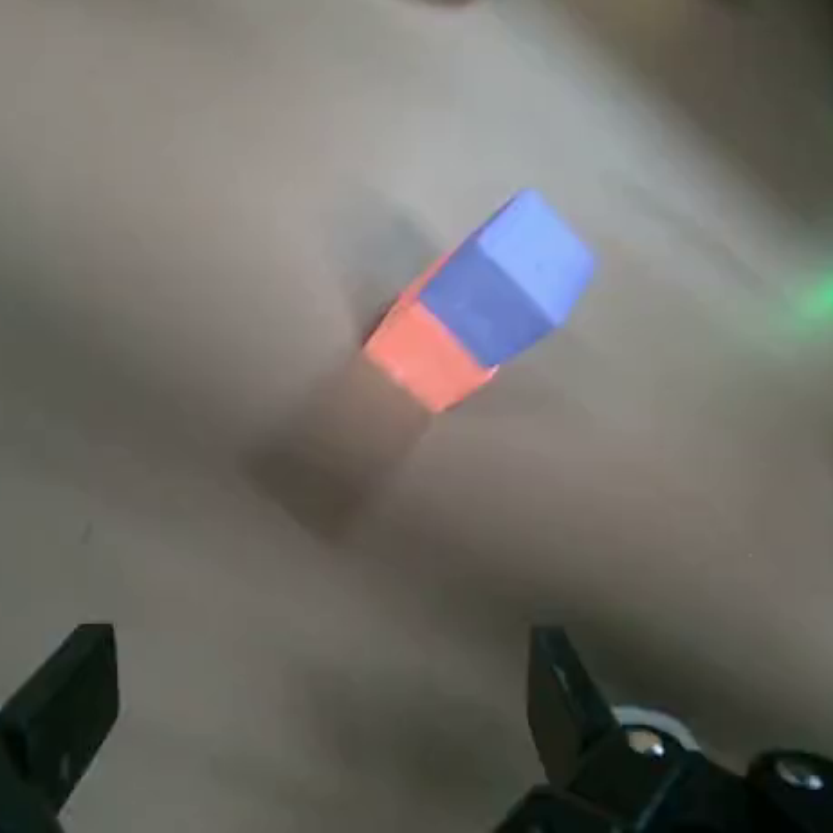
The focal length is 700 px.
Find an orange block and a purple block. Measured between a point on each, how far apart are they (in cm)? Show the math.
Orange block: pixel (411, 345), depth ≈ 41.2 cm
Purple block: pixel (512, 282), depth ≈ 33.9 cm
Offset in the image plane ≈ 5.0 cm
Depth offset = 41.2 - 33.9 = 7.3 cm
Total distance = sqrt(offset in the image plane^2 + depth offset^2) = sqrt(5.0^2 + 7.3^2) = 8.8 cm
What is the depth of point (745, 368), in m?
0.646
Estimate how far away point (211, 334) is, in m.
0.394
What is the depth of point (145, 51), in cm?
44.3
